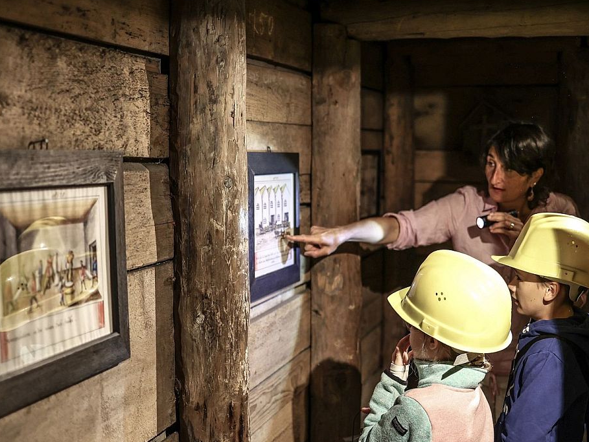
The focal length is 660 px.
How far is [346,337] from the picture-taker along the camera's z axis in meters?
3.23

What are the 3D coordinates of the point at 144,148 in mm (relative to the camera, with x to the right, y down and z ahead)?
(-426, -207, 1881)

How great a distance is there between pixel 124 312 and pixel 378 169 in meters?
2.51

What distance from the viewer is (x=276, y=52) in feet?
8.78

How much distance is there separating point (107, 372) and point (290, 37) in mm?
1645

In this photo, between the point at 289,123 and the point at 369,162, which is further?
the point at 369,162

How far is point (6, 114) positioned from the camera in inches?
55.9

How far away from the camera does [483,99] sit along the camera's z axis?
3888 millimetres

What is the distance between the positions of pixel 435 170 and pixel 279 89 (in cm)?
164

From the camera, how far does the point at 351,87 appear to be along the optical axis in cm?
308

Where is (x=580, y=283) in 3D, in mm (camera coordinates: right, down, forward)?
(918, 201, 2082)

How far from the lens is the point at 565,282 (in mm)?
2095

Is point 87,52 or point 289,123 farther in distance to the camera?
point 289,123

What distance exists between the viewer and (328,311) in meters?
3.15

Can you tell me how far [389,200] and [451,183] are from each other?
41 cm

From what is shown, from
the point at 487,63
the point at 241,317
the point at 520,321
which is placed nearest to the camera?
the point at 241,317

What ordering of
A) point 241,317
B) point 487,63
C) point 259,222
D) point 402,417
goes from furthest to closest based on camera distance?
1. point 487,63
2. point 259,222
3. point 241,317
4. point 402,417

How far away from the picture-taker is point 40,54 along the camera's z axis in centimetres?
150

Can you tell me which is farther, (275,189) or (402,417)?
(275,189)

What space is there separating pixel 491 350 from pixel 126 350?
39.2 inches

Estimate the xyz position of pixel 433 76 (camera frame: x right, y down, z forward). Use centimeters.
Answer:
(85, -88, 399)

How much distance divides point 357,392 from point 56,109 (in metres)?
2.31

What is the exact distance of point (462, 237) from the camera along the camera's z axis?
10.4ft
